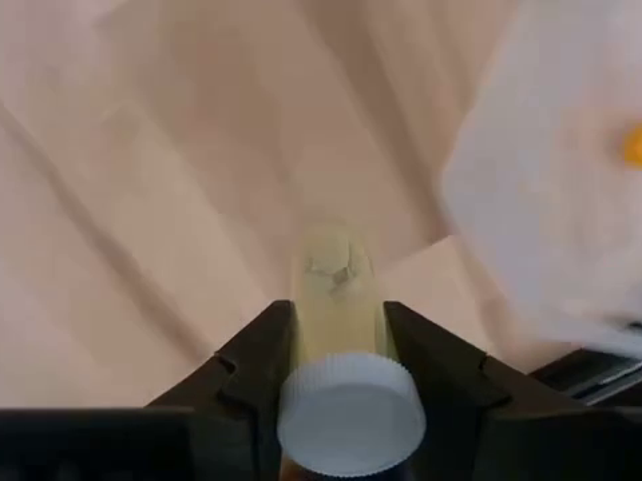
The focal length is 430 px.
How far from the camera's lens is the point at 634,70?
194mm

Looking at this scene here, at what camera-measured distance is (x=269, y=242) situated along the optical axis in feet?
0.64

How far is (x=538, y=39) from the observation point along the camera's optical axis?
181 millimetres

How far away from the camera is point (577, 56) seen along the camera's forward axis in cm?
18.7

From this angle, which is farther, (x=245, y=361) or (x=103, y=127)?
(x=103, y=127)

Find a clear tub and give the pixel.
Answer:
(605, 175)

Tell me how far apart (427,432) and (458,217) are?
0.471 ft

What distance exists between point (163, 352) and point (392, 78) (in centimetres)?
16.5

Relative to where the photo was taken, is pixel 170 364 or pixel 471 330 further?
pixel 471 330

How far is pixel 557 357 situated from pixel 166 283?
0.727ft

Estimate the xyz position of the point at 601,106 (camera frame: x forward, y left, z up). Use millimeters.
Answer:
(198, -125, 60)

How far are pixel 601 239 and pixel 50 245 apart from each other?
265 millimetres

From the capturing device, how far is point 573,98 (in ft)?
0.64

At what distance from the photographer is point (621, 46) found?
0.19 metres

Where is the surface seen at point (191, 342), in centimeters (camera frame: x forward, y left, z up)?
(21.0, 6.4, -5.1)

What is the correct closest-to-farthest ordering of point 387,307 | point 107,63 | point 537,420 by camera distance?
point 537,420 < point 387,307 < point 107,63

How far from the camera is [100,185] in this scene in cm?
17.3

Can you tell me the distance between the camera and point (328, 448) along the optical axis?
0.08m
